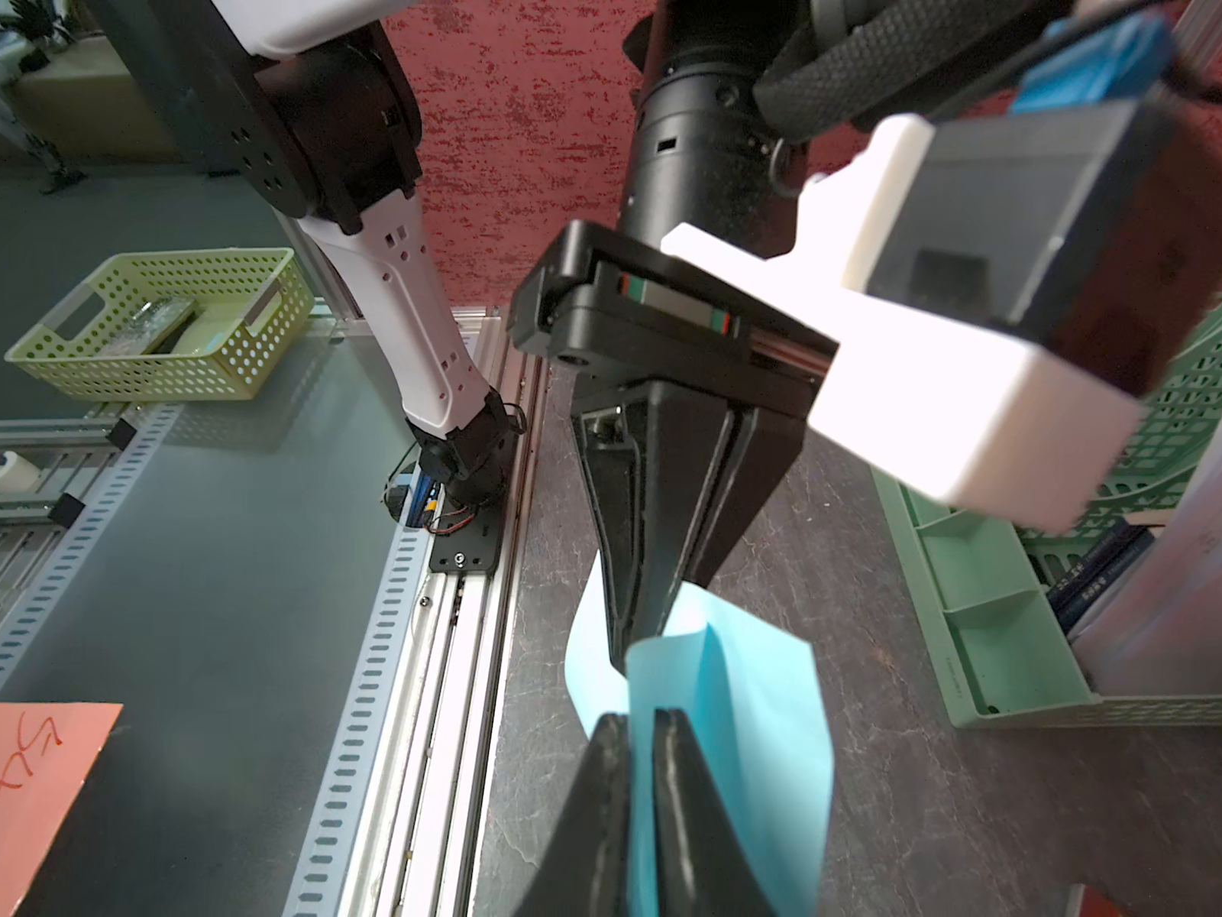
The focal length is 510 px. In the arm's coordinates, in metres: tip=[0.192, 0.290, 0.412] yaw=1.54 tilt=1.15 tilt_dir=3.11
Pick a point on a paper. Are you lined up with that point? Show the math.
Paper: at (751, 715)
Going straight down, the gripper lands at: (638, 742)
Gap right in the picture ≈ 0.023 m
Gap up in the picture ≈ 0.006 m
Picture right, in the arm's axes = (cos(yaw), sin(yaw)) = (cos(1.54), sin(1.54)) = (0.031, 1.000)
Picture up, in the arm's axes = (-sin(yaw), cos(yaw)) = (-1.000, 0.031)
Move = gap right × picture right + gap up × picture up = 0.023 × (0.031, 1.000) + 0.006 × (-1.000, 0.031) = (-0.005, 0.023) m
Target = tip + move = (0.192, 0.290) + (-0.005, 0.023) = (0.187, 0.313) m
Length of the move = √((-0.005)² + 0.023²) = 0.024 m
Lined up (within 0.02 m)? 0.024 ≥ 0.02, so no
